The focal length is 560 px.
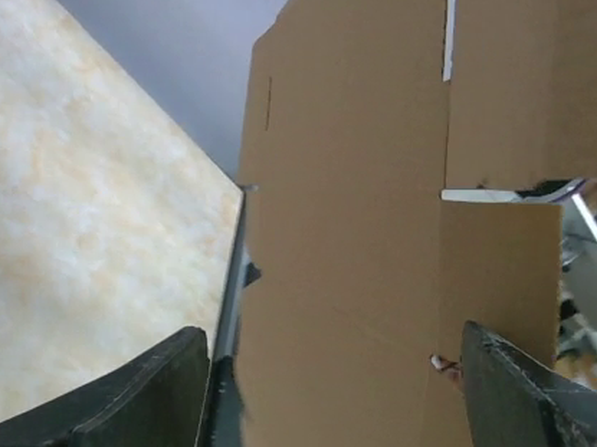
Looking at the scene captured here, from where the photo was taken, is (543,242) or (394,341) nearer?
(543,242)

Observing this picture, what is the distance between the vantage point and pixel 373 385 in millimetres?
198

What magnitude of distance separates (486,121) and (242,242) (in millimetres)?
655

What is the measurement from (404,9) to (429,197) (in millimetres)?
68

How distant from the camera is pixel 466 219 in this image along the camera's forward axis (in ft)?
0.516

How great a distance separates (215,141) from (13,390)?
1.826 feet

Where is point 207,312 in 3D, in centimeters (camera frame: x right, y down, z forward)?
(-10.1, 10.1, 63.2)

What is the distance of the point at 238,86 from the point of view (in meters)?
0.848

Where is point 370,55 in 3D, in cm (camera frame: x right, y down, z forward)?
(2.8, -6.4, 21.7)

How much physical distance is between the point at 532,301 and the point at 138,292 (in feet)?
1.560

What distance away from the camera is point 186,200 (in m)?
0.719

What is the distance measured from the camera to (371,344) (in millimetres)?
201

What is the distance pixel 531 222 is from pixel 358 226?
0.085 meters

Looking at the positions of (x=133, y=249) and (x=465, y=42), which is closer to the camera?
(x=465, y=42)

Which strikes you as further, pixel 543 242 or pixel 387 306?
pixel 387 306

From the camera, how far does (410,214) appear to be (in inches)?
7.20

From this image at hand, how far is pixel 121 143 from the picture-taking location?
0.670 metres

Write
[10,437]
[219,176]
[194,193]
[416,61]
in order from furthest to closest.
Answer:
[219,176] → [194,193] → [416,61] → [10,437]

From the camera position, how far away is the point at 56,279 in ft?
1.580

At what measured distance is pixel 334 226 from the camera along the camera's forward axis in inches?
9.43

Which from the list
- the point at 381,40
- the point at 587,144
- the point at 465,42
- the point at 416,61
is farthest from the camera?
the point at 381,40

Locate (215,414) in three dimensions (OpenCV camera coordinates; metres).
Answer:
(-0.082, 0.190, 0.549)

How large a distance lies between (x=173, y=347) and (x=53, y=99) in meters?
0.560
